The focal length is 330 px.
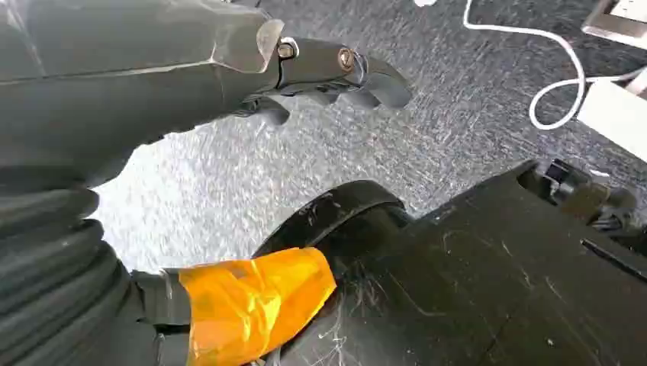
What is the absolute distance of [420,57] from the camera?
2.113 ft

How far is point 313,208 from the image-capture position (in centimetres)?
13.1

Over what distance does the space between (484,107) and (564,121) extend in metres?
0.122

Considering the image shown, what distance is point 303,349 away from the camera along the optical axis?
0.324 feet

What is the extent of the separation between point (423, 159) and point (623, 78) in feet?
1.004

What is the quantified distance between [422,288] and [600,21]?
23.52 inches

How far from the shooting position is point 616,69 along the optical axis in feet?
1.535

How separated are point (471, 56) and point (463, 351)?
60.9 centimetres

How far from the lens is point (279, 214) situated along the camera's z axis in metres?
0.809

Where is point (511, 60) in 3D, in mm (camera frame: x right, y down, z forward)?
(309, -210, 548)

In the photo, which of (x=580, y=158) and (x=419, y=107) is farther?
(x=419, y=107)

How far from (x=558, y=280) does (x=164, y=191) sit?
1191 mm

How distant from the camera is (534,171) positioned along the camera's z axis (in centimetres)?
21.1

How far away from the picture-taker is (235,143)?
0.938 meters

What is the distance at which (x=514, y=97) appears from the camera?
0.541 metres

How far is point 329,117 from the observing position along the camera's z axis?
2.483ft

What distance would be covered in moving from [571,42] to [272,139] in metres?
0.640

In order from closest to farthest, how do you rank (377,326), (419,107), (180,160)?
1. (377,326)
2. (419,107)
3. (180,160)

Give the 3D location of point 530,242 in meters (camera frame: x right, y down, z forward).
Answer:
(0.083, 0.024, 0.134)

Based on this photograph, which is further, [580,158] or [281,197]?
[281,197]

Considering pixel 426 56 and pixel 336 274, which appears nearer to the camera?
pixel 336 274

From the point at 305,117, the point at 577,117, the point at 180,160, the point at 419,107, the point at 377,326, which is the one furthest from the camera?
the point at 180,160

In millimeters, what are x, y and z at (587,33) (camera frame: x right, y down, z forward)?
(393, -230, 489)
